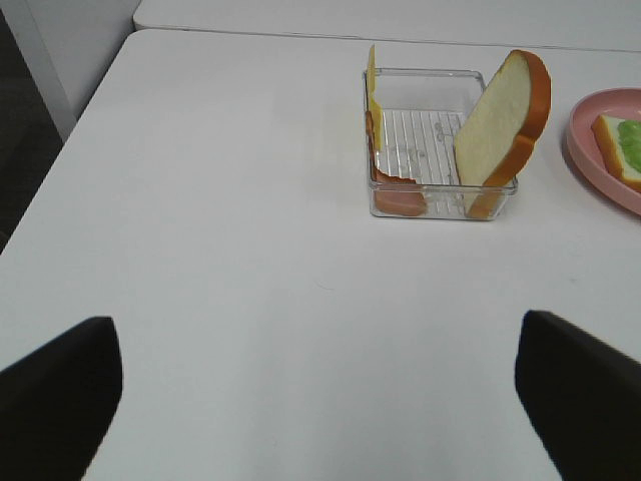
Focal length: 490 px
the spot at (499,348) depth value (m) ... 0.39
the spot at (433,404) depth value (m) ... 0.36
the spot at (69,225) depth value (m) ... 0.46
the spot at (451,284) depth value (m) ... 0.43
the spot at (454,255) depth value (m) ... 0.45
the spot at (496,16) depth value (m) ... 0.75
